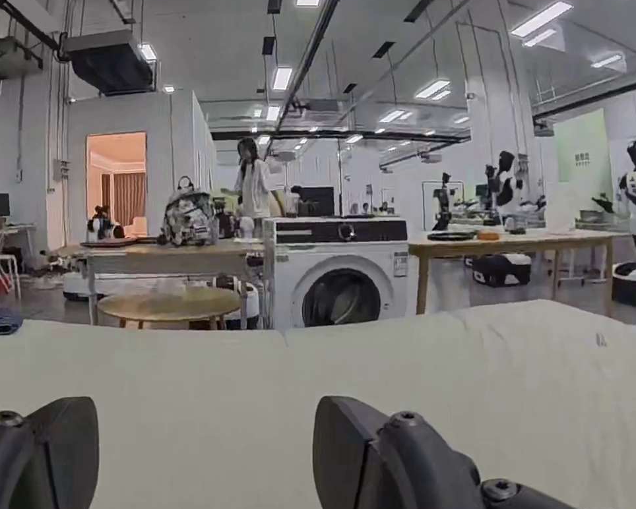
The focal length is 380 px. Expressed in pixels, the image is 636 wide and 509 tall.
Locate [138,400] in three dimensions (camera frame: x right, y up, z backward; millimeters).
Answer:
(-289, -256, -554)

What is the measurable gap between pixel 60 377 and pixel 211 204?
4.030ft

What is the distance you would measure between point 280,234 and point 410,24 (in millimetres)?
8554

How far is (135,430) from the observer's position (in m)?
0.466

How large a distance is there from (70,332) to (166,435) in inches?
22.51

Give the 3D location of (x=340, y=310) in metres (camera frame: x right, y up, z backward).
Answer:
(0.108, -0.258, -1.765)

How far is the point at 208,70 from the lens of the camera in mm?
7777

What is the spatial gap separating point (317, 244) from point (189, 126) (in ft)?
17.816

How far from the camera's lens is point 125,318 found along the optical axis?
150.3 centimetres

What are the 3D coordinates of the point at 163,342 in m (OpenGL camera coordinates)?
(-0.372, -0.226, -0.862)

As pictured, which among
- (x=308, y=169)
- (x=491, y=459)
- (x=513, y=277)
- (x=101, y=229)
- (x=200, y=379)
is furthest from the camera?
(x=308, y=169)

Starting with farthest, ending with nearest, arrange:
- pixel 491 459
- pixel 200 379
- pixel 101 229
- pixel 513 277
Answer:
pixel 513 277 > pixel 101 229 > pixel 200 379 > pixel 491 459

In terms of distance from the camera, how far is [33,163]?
15.325 ft

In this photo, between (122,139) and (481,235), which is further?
(122,139)

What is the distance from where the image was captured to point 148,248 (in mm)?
1551

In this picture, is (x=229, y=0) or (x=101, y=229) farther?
(x=229, y=0)

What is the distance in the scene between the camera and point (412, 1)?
265.96 inches

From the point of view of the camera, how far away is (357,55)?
28.418 ft

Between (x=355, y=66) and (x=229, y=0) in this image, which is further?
(x=355, y=66)

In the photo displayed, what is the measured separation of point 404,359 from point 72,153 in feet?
22.263

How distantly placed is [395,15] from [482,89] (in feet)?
9.051

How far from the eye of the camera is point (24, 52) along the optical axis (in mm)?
3838

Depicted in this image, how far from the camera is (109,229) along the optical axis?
130.72 inches
